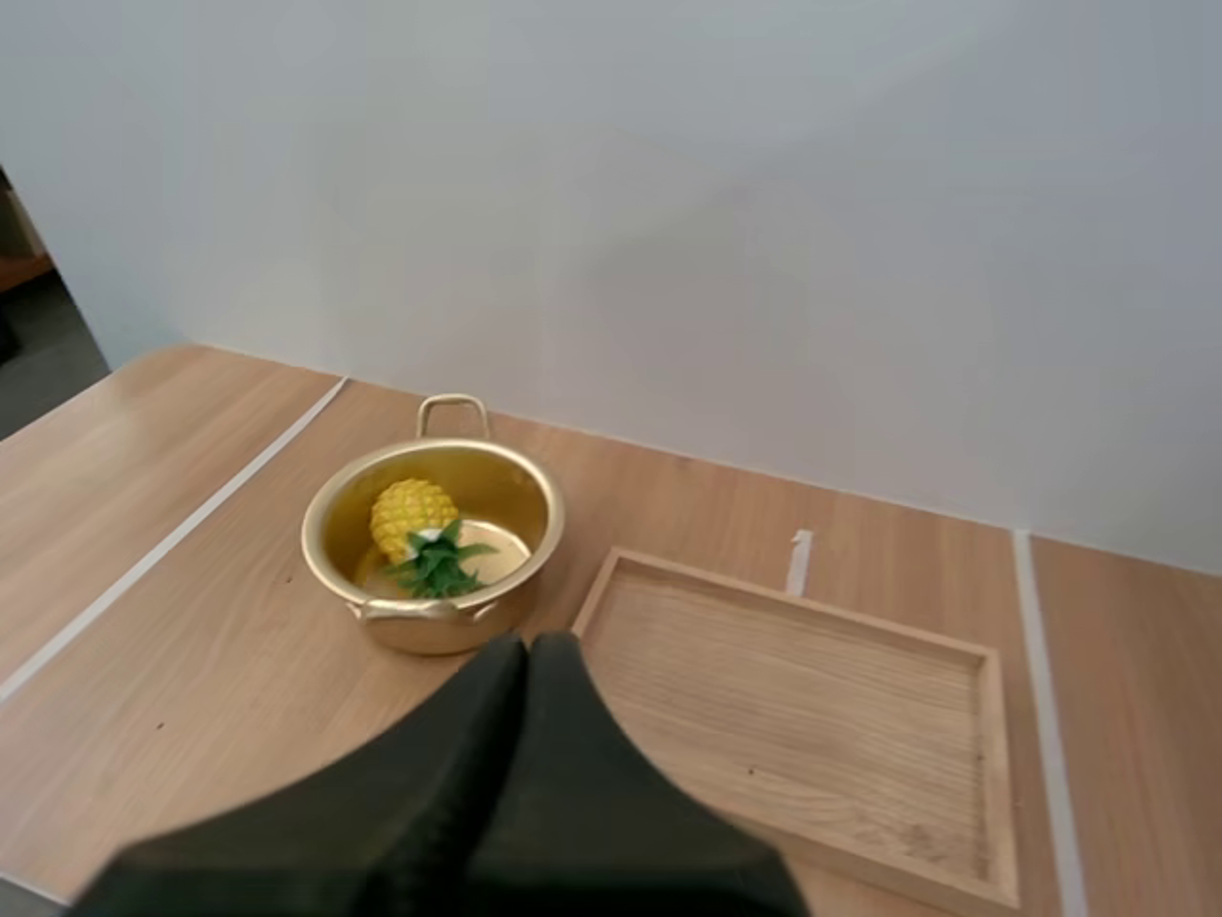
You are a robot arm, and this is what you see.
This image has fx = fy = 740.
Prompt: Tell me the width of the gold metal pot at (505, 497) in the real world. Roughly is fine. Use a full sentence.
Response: The width across the gold metal pot at (505, 497) works out to 154mm.

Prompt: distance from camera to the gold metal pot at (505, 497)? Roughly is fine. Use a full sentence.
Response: The gold metal pot at (505, 497) sits 539mm from the camera.

